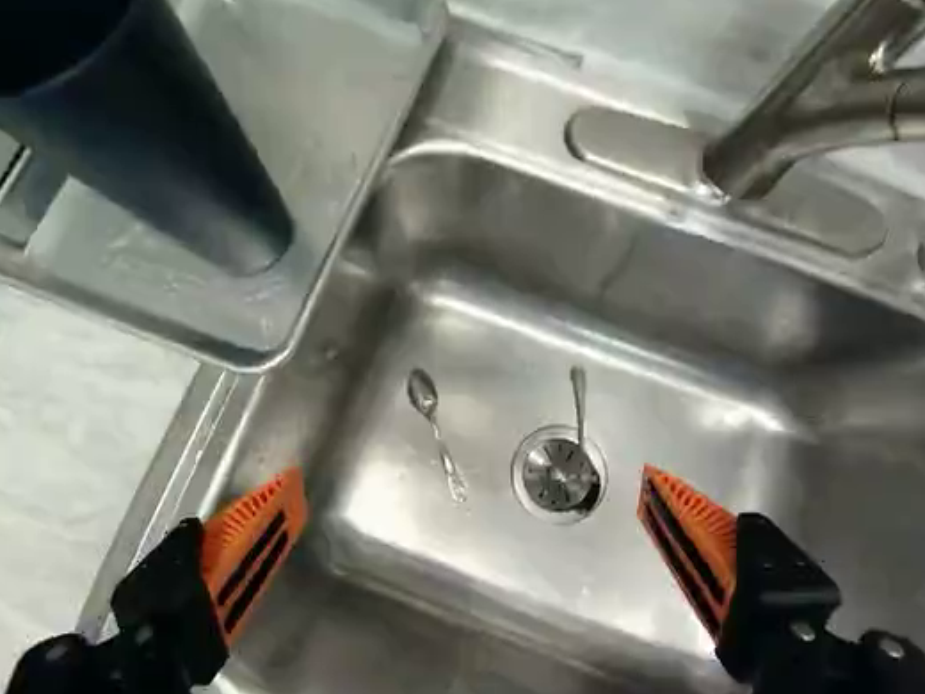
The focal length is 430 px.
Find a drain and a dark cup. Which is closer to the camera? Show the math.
Drain: at (552, 476), depth ≈ 50.1 cm
Dark cup: at (175, 150), depth ≈ 18.9 cm
Comparison: 18.9 < 50.1
Closer: dark cup
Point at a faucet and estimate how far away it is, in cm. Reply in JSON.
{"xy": [808, 105], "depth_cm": 22.8}
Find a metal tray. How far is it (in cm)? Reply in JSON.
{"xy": [317, 52], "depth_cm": 34.0}
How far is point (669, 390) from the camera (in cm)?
51.3
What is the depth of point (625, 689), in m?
0.432
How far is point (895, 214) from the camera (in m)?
0.339
